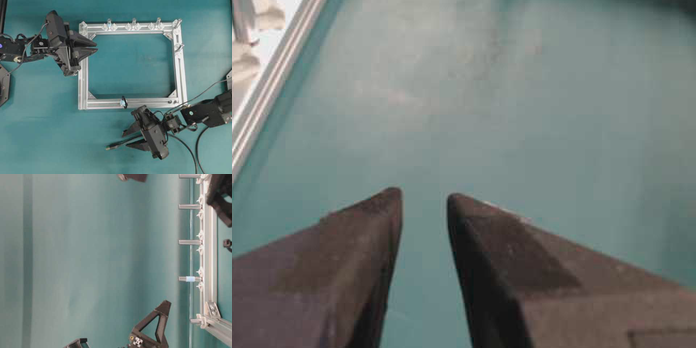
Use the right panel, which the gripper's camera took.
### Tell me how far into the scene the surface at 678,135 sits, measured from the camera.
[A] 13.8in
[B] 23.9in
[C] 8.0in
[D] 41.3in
A

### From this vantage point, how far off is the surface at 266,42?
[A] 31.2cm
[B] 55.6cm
A

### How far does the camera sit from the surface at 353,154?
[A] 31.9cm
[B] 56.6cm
A

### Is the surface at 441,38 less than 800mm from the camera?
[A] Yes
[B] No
A

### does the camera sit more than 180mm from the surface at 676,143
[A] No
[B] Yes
B

